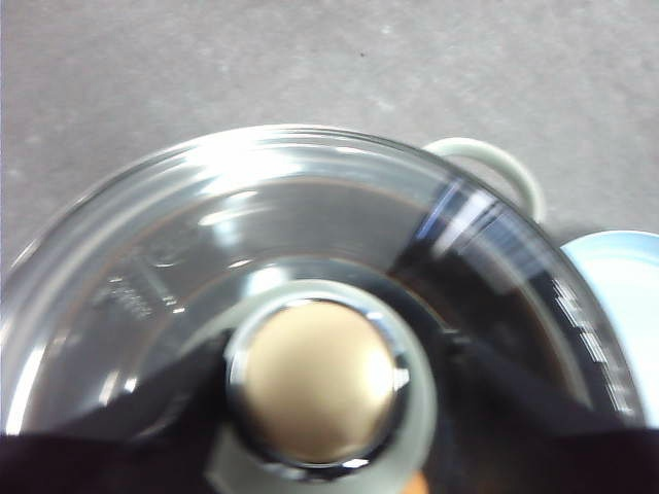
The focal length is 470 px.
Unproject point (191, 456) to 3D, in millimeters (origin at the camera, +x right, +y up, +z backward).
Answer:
(-32, -45, -102)

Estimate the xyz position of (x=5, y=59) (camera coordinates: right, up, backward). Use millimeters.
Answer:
(-286, 163, -402)

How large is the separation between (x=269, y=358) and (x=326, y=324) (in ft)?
0.057

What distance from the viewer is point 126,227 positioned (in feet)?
0.640

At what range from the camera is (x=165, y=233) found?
206 millimetres

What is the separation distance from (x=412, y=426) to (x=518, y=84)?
386 millimetres

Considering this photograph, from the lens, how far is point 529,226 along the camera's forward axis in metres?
0.213

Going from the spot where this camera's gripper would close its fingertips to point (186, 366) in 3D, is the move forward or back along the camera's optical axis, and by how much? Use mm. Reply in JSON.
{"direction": "back", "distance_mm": 28}

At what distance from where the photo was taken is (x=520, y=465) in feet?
0.290

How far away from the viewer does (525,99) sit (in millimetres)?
424

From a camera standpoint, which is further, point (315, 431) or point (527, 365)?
point (527, 365)

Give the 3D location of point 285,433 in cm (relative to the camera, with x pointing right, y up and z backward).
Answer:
(-1.2, -4.4, -11.0)

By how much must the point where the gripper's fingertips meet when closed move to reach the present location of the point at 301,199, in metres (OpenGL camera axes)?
(-0.017, 0.050, -0.092)

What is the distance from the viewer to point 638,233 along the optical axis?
13.57 inches

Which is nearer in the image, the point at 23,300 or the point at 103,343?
the point at 23,300

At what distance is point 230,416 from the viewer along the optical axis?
0.115m

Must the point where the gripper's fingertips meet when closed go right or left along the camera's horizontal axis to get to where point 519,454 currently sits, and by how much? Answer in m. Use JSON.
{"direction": "right", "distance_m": 0.034}

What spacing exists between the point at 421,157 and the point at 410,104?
0.211 meters

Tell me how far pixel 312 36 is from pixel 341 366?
1.292 ft

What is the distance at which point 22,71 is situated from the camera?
0.396 m

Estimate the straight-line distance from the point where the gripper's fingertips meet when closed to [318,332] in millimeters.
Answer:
12

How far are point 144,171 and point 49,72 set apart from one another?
278 mm

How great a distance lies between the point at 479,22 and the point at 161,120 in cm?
31.9

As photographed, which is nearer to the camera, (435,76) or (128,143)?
(128,143)

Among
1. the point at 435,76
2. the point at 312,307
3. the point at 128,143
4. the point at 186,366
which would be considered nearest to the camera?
the point at 186,366

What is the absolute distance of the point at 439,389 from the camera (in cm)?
23.9

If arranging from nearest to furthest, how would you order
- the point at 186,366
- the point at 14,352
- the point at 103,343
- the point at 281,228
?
the point at 186,366
the point at 14,352
the point at 103,343
the point at 281,228
